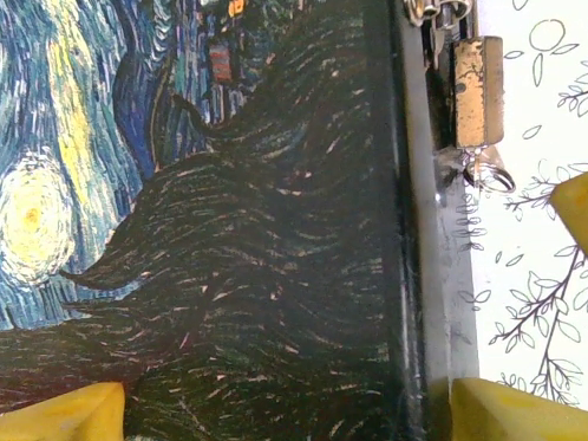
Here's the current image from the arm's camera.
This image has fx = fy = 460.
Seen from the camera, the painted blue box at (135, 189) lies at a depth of 96 mm.
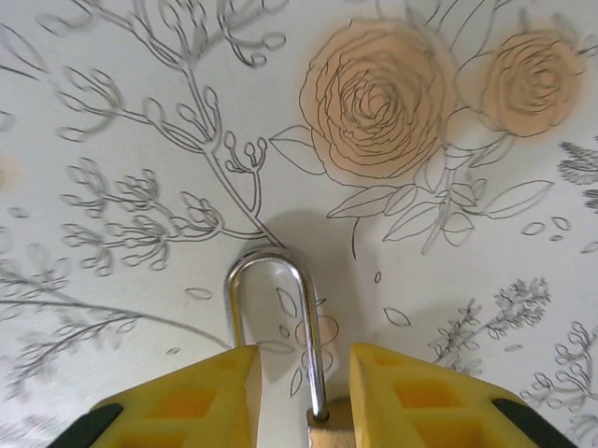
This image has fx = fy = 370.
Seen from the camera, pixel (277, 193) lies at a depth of 94 mm.
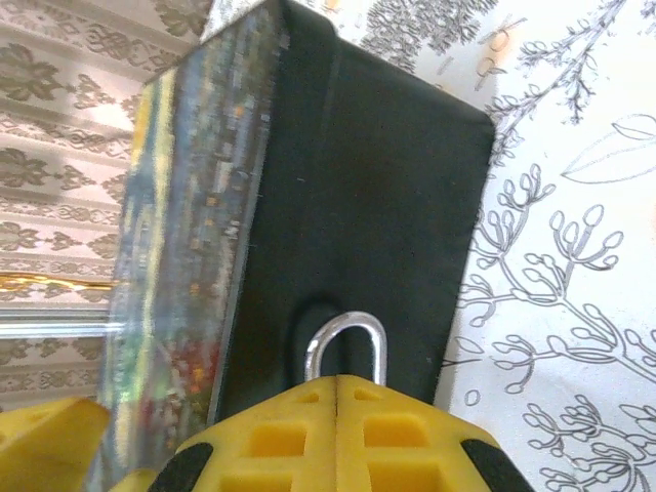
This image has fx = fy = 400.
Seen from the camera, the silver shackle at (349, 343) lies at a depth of 119 mm.
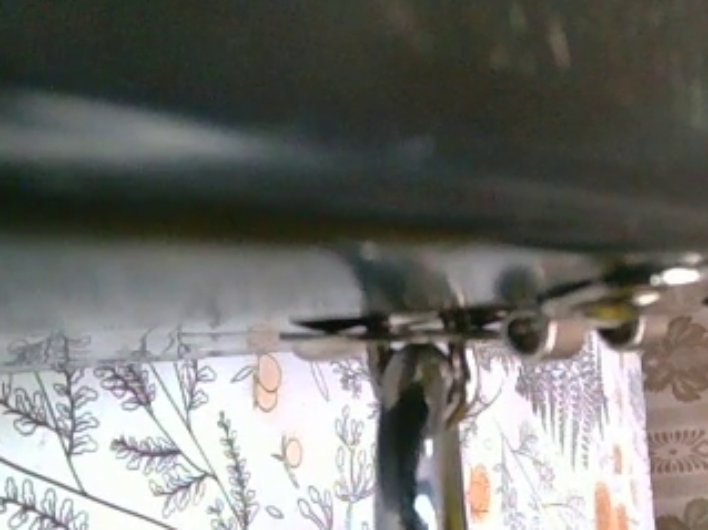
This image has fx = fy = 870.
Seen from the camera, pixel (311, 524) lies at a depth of 207 mm.
